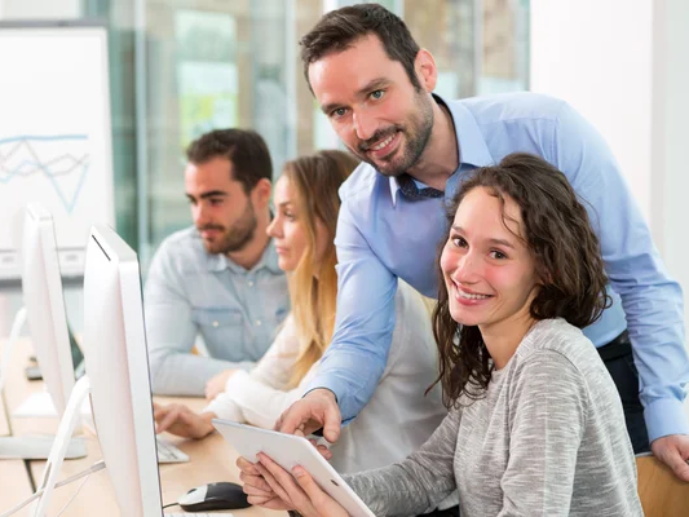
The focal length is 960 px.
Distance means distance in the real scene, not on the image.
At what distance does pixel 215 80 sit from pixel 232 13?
0.36 m

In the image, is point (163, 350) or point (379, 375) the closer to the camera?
point (379, 375)

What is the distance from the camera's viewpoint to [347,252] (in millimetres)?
2063

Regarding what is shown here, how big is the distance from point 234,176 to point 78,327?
6.58ft

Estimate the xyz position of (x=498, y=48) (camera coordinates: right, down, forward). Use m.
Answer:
(0.75, -1.02, 4.69)

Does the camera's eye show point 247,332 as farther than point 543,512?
Yes

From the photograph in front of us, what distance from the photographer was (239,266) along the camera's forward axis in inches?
116

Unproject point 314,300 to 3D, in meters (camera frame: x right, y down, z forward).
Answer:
(-0.07, 0.10, 2.38)

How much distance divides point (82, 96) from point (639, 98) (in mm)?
1803

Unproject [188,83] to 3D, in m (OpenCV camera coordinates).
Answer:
(-0.79, -0.88, 4.83)

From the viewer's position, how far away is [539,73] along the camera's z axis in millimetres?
2809

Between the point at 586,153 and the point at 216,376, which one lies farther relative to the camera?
the point at 216,376

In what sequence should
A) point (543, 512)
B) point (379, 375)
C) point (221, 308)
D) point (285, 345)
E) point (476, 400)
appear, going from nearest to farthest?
point (543, 512) → point (476, 400) → point (379, 375) → point (285, 345) → point (221, 308)

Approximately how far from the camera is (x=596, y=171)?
1.83 m

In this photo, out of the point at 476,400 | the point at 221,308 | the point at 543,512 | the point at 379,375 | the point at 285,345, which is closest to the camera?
the point at 543,512

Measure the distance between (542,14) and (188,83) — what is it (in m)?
2.48

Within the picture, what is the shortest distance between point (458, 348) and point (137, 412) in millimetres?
791

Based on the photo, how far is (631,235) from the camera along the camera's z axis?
182cm

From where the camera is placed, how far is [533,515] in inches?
53.2

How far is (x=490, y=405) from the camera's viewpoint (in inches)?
60.9

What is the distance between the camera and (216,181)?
2.99 metres

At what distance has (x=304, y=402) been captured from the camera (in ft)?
5.77

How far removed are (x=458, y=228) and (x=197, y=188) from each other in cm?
157
